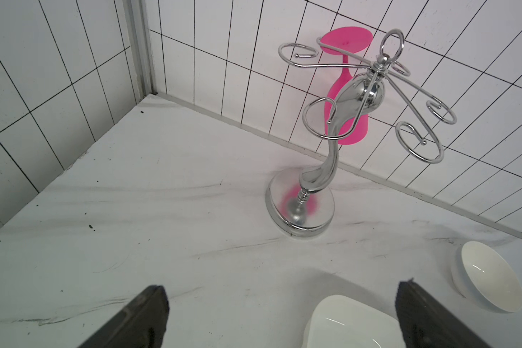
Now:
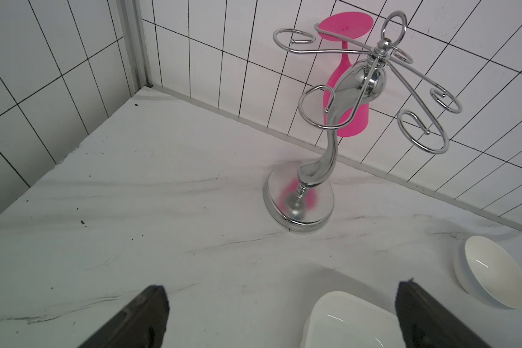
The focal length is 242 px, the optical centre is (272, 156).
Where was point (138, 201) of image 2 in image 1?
[144, 206]
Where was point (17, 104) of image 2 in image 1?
[29, 112]
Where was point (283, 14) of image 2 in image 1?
[285, 27]
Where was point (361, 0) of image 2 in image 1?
[360, 14]
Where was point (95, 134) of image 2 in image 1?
[103, 140]
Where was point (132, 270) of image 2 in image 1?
[139, 273]
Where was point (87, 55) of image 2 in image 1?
[96, 64]
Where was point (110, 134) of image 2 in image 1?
[116, 140]
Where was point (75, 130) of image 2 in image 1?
[83, 136]
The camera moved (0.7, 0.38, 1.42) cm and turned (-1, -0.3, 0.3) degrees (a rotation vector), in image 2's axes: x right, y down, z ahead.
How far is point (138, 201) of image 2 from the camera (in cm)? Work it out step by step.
Same point in image 1: (144, 206)
Lens distortion: small
Without the rotation = (144, 206) rotated by (1, 0.3, -0.3) degrees = (146, 202)
Parallax in x = 146 - 138 = 8 px, too small to triangulate
Depth by eye ~ 41.3 cm
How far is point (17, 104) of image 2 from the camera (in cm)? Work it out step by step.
Same point in image 1: (29, 112)
Lens distortion: small
Without the rotation = (29, 112) rotated by (1, 0.3, -0.3) degrees = (31, 109)
Parallax in x = 31 - 17 = 14 px
Pixels from centre = 31 - 272 = -241 px
Depth = (focal length * move right - pixels from centre * move ahead) / parallax = (242 * 0.7 - (-241) * 1.42) / 14 = (169.4 - (-342.22)) / 14 = 511.62 / 14 = 36.5 cm
